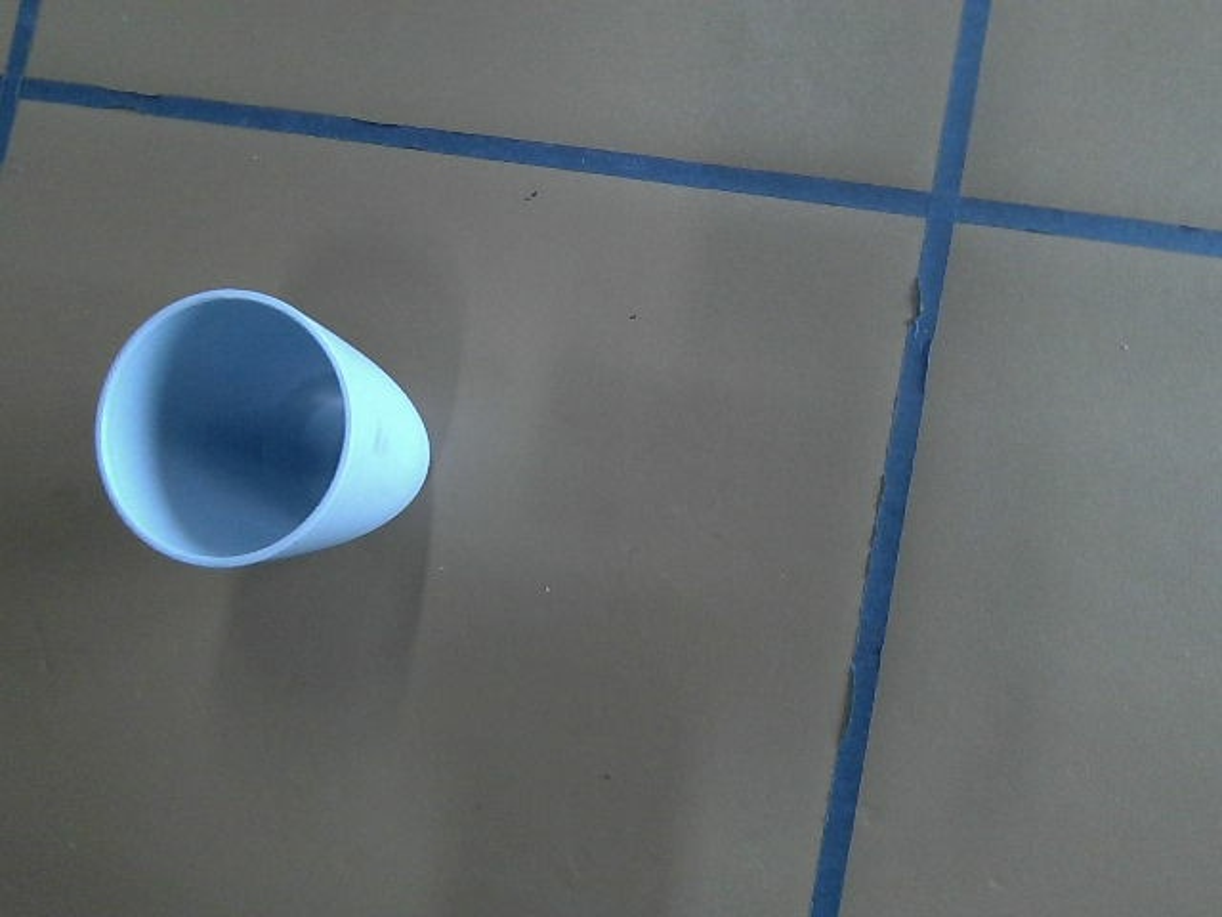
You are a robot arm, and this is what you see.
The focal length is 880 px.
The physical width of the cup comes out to 4 inches.
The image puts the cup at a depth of 13 inches.
